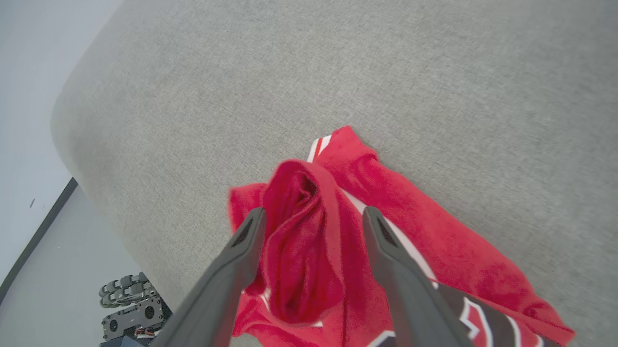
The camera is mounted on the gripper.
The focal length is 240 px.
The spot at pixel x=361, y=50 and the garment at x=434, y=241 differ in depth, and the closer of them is the garment at x=434, y=241.
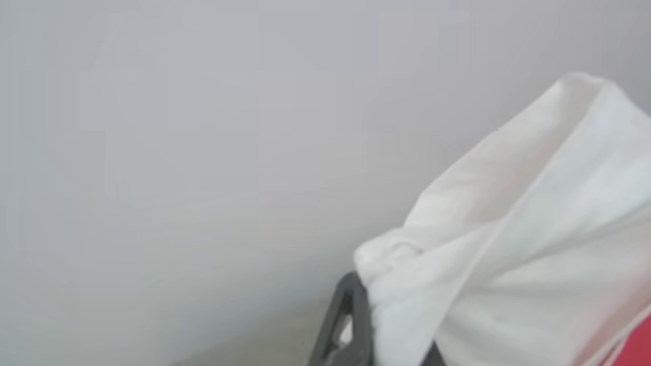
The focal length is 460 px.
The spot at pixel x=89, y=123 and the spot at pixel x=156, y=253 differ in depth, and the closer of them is the spot at pixel x=89, y=123.
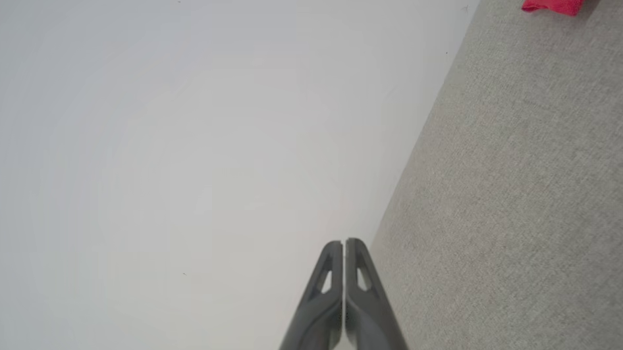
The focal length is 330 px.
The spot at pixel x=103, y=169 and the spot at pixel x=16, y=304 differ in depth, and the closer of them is the spot at pixel x=103, y=169.
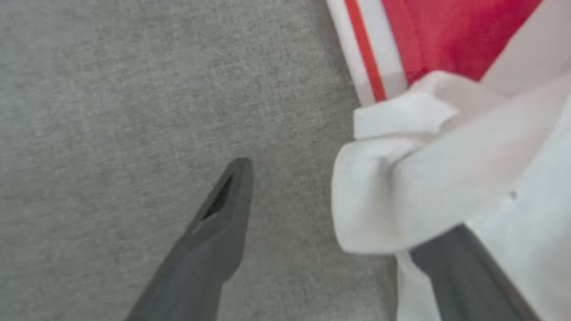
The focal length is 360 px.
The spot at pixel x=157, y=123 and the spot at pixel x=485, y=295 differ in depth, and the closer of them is the spot at pixel x=485, y=295.
